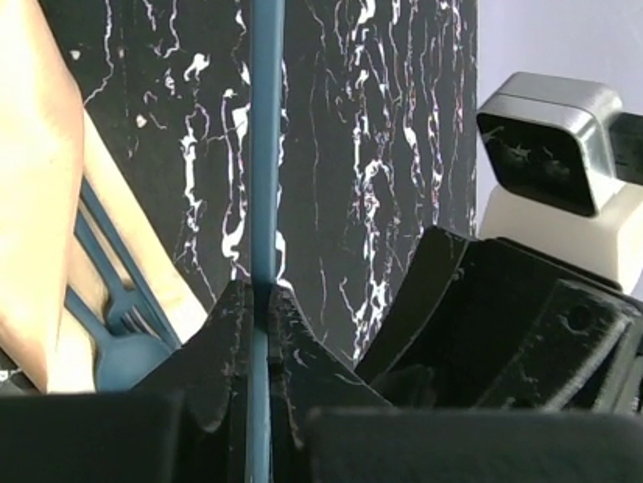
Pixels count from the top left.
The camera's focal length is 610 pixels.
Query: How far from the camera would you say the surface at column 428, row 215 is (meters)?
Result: 0.634m
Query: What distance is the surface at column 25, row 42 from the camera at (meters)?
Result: 0.220m
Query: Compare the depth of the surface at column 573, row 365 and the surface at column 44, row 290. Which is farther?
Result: the surface at column 44, row 290
